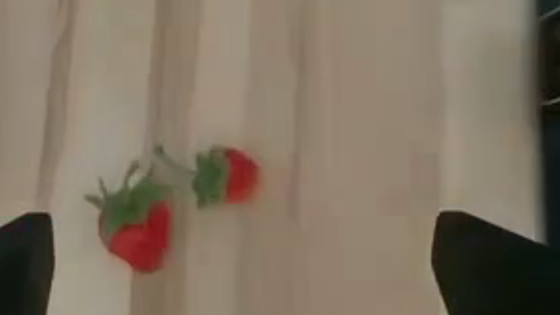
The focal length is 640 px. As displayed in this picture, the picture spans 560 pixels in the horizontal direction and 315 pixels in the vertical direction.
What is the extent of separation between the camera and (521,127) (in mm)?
326

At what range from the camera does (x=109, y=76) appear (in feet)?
0.997

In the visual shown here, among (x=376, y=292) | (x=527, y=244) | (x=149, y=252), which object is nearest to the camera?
(x=527, y=244)

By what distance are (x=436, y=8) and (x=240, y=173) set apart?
5.20 inches

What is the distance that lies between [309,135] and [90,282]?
0.405ft

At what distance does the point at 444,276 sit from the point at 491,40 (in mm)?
248

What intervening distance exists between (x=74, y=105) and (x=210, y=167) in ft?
0.240

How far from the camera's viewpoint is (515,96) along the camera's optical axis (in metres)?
0.328

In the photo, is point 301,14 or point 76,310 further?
point 301,14

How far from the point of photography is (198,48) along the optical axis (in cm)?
31.2

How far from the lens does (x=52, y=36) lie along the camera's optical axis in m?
0.303

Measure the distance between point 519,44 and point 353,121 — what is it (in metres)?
0.093

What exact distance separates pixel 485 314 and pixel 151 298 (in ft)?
0.706

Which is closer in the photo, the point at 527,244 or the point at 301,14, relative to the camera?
the point at 527,244

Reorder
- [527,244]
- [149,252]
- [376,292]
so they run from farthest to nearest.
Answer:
1. [376,292]
2. [149,252]
3. [527,244]

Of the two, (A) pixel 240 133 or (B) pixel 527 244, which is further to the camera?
(A) pixel 240 133

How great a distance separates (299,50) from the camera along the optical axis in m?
0.318

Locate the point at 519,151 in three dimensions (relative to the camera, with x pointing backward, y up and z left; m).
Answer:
(-0.323, 0.003, -0.113)

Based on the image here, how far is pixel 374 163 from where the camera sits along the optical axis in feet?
1.028

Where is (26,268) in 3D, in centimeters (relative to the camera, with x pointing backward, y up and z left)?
(-8.9, -1.6, 3.6)

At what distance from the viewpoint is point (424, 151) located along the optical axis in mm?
317

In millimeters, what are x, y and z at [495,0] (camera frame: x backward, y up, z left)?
(-336, 79, -107)

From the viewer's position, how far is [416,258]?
1.010ft
